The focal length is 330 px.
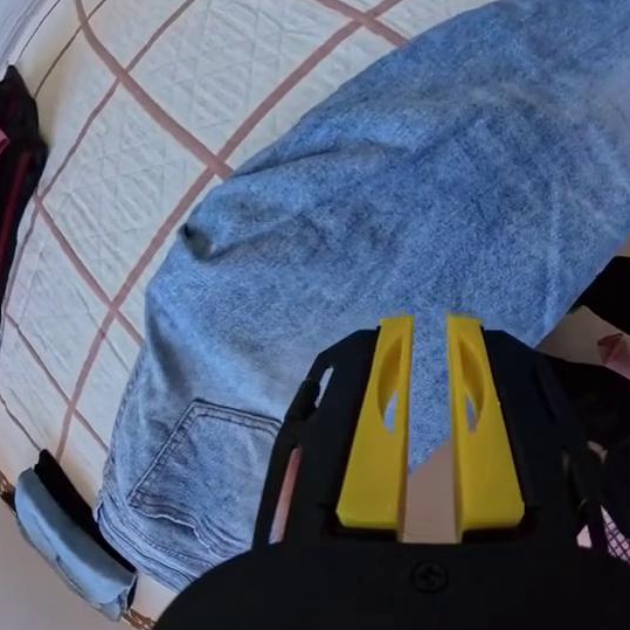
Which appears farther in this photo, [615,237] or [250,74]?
[250,74]

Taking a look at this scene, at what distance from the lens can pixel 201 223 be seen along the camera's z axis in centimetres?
28.1

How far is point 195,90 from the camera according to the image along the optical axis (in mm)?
324

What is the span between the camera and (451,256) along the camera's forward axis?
0.270 m

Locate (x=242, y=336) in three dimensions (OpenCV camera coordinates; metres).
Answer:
(-0.070, 0.020, 0.317)

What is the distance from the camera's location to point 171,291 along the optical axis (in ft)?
1.021

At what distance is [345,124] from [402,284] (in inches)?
5.78

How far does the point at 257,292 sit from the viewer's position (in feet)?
0.977

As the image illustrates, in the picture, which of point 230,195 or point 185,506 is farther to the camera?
point 185,506

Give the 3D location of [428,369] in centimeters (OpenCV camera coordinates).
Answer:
(10.4, 5.2, 29.1)

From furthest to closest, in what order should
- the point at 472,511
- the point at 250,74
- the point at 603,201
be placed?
the point at 250,74
the point at 603,201
the point at 472,511

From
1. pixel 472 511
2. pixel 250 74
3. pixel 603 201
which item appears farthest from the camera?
pixel 250 74

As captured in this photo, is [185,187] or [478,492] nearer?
[478,492]

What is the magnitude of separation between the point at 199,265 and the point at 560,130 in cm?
34.5

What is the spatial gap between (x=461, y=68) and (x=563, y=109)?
10.6 cm

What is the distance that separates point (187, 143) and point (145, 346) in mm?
222

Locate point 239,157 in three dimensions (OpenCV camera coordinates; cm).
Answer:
(-8.5, -15.8, 32.0)

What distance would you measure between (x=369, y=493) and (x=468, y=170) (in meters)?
0.276

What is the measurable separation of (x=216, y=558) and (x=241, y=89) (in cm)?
57.9

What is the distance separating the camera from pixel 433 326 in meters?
0.282

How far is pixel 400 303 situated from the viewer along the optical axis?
0.285 metres

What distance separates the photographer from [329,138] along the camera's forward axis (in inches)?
9.95

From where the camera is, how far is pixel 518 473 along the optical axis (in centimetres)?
5.9
